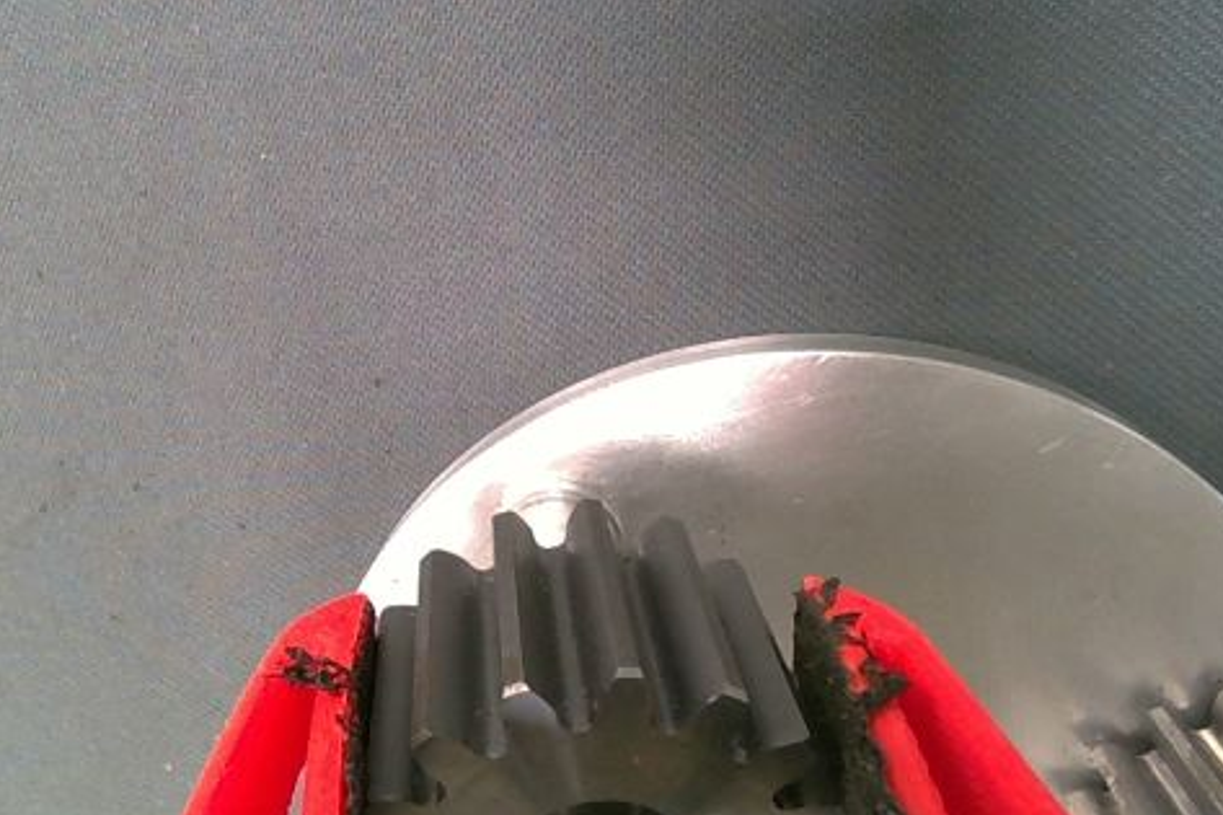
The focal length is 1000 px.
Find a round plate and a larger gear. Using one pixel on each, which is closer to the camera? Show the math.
Round plate: pixel (1082, 575), depth ≈ 12.6 cm
Larger gear: pixel (588, 749), depth ≈ 7.8 cm
Comparison: 7.8 < 12.6
Closer: larger gear
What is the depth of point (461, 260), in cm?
12.5
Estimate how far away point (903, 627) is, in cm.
7.9
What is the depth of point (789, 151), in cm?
11.7
